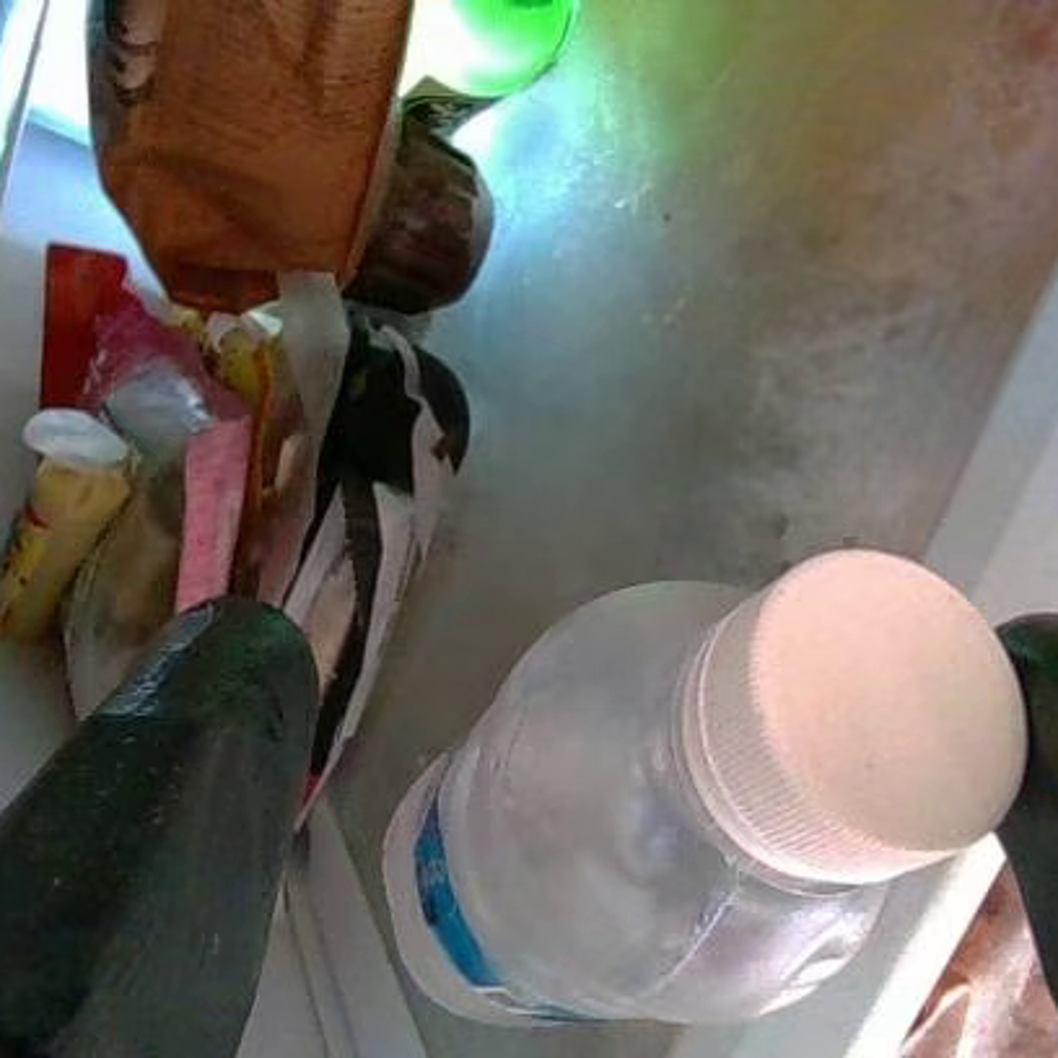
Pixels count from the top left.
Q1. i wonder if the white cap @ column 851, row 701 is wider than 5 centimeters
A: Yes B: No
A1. B

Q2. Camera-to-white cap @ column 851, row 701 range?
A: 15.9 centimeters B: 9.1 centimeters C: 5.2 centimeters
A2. B

